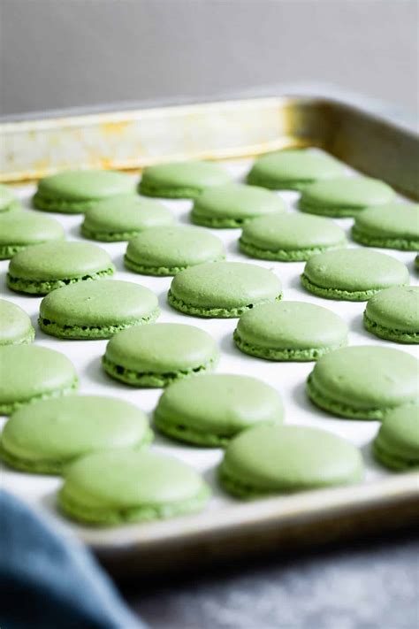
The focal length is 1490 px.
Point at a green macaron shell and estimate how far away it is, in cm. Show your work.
Location: (130, 488)
Opposite edges: (61, 490), (208, 487)
Size in pixels = √((208 - 61)² + (490 - 487)²) = 147 px
True size ≈ 4.2 cm
Distance from the camera = focal length × true size / size in pixels = 1490 × 4.2 / 147 = 42.6 cm
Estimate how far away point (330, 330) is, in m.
0.542
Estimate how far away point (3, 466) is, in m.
0.462
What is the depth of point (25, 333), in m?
0.546
